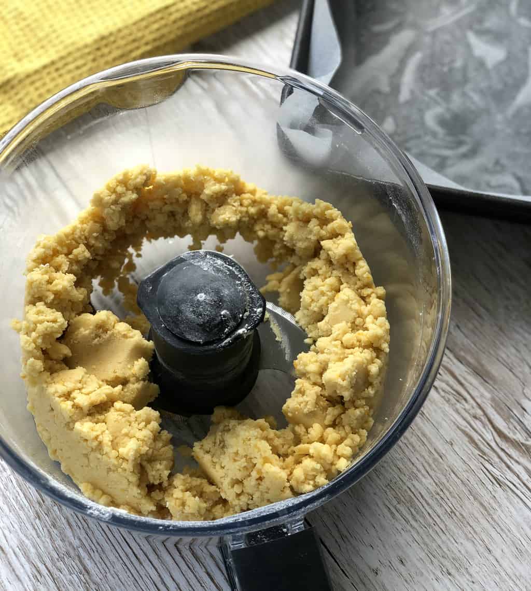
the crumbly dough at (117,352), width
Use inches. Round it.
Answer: 7 inches
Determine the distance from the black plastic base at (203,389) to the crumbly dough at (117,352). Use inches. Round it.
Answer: 2 inches
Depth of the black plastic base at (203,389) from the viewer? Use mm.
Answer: 496 millimeters
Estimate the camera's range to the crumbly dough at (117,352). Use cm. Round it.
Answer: 48 centimeters
